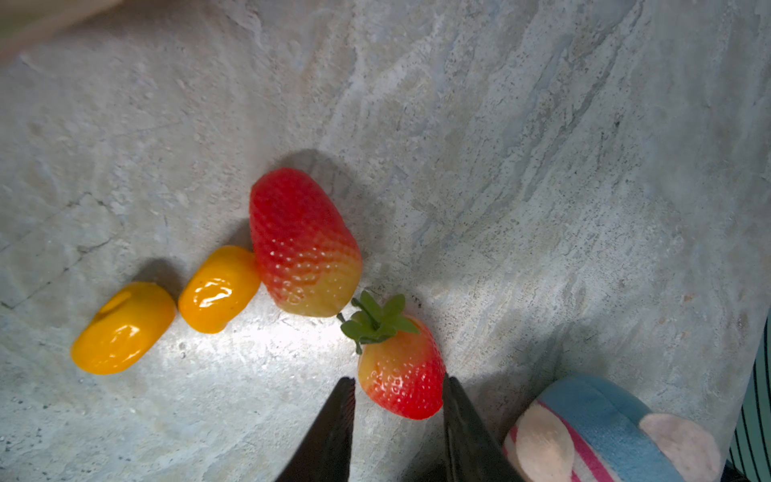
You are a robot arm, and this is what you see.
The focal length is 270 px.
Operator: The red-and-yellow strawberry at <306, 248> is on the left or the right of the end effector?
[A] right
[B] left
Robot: [B]
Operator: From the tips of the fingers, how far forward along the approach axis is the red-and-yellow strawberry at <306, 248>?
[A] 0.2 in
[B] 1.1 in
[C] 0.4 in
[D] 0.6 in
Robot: [B]
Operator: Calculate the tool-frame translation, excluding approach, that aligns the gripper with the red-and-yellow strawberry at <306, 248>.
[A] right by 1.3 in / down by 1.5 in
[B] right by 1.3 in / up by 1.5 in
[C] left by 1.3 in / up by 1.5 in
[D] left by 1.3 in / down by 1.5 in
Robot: [C]
